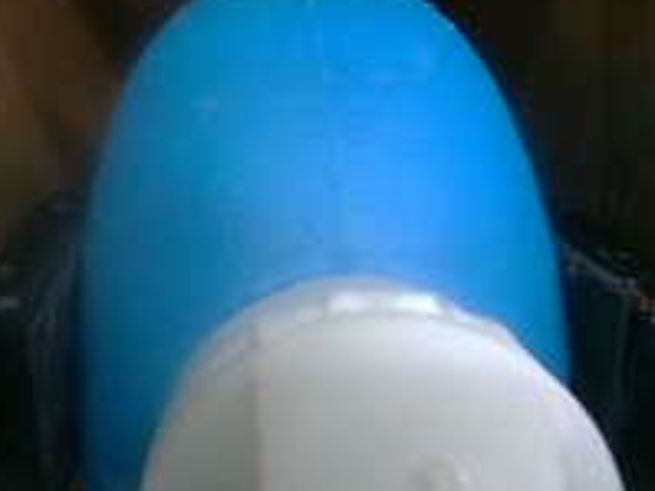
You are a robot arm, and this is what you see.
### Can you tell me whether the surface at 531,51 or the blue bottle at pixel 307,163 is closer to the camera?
The blue bottle at pixel 307,163

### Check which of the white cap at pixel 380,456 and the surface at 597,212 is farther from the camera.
The surface at 597,212

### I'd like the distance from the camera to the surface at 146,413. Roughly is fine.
7 cm

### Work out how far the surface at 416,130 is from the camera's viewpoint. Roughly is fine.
8 cm

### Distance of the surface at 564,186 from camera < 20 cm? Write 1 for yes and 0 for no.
1

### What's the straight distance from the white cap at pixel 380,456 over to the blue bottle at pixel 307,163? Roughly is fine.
3 cm

